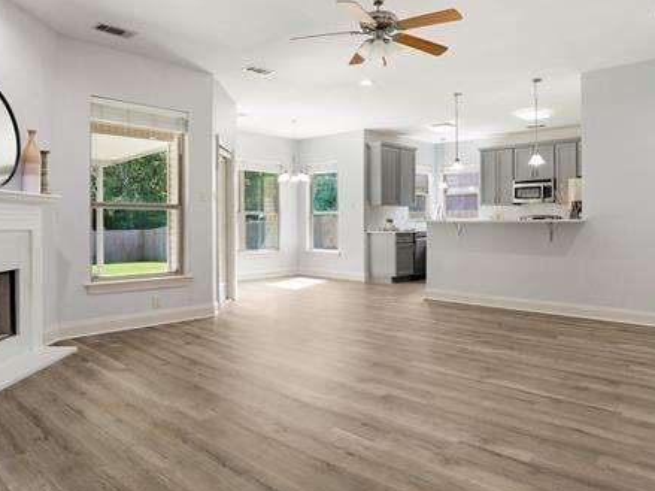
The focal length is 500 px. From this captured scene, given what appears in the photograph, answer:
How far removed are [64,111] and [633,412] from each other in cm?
509

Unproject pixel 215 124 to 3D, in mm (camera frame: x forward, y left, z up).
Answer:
(6276, 1388, 1503)

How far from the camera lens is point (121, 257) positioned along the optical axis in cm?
535

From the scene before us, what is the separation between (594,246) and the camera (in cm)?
560

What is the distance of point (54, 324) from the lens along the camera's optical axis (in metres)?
4.64

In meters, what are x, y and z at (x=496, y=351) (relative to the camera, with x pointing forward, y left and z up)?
(4.17, -1.41, -0.88)

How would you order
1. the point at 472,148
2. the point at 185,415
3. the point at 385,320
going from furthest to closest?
the point at 472,148 > the point at 385,320 > the point at 185,415

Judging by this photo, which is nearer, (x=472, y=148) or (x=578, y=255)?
(x=578, y=255)

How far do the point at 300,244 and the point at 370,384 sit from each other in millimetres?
6984

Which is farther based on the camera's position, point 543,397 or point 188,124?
point 188,124

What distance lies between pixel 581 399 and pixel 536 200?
5.93 metres

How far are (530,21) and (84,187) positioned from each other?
432 centimetres

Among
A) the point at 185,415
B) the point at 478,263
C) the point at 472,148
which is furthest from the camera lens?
the point at 472,148

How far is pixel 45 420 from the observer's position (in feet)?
9.12

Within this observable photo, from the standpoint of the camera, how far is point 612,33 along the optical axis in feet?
14.7

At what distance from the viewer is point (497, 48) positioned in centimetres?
487

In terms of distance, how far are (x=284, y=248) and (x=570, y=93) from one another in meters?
5.70

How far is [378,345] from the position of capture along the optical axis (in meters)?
4.42

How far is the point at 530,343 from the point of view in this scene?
14.5 ft

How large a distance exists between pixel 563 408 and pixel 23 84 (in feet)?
15.3

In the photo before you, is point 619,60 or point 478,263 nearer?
point 619,60

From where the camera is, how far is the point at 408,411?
286 centimetres

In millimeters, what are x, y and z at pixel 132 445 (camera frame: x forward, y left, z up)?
(2455, 944, -967)
